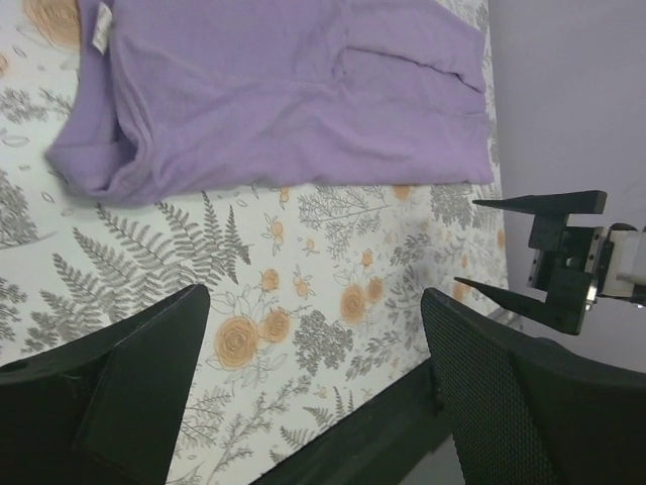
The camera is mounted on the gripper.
Is the camera more than 30 centimetres away from the spot at pixel 146,133? Answer yes or no.
no
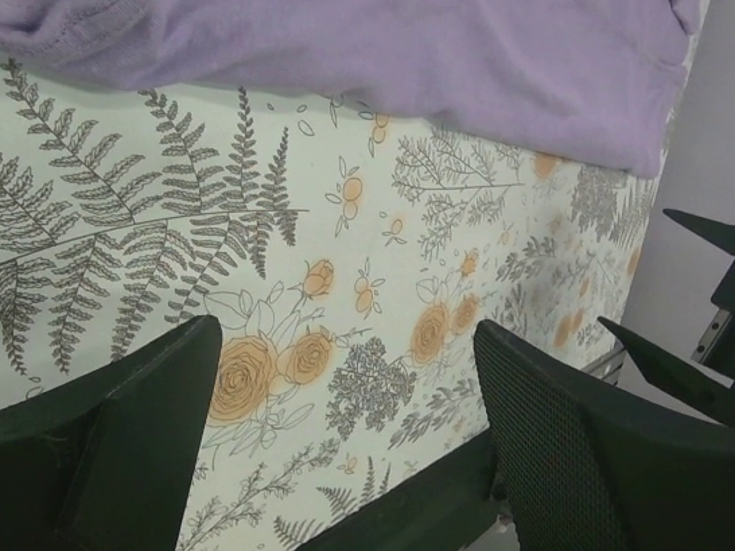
Is the camera more than 22 centimetres away from the spot at pixel 548,447? Answer yes or no.
no
